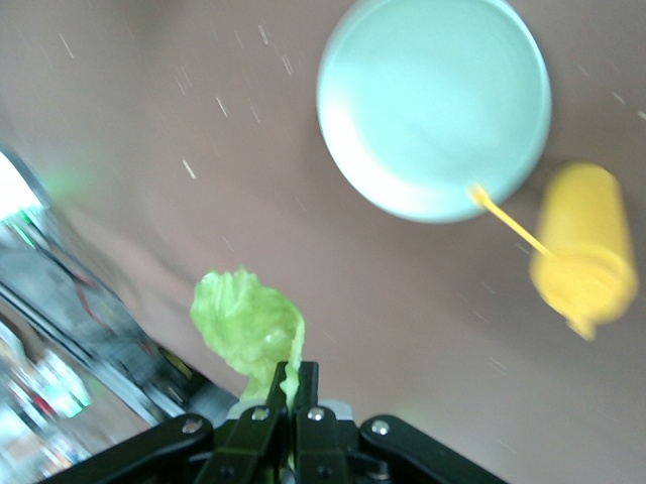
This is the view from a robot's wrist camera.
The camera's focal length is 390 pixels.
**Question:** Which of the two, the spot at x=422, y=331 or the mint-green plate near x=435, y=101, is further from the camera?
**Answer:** the spot at x=422, y=331

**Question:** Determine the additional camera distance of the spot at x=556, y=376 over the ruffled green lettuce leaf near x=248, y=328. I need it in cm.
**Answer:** 26.6cm

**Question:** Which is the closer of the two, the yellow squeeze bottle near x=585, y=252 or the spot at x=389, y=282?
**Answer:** the yellow squeeze bottle near x=585, y=252

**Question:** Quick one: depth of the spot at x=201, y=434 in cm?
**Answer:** 10.7cm

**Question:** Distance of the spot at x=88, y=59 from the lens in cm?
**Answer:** 55.4cm

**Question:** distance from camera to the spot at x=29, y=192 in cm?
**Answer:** 83.0cm

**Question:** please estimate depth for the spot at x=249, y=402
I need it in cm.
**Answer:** 13.3cm

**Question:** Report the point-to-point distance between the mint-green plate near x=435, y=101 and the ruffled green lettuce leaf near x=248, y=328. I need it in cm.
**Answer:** 27.7cm

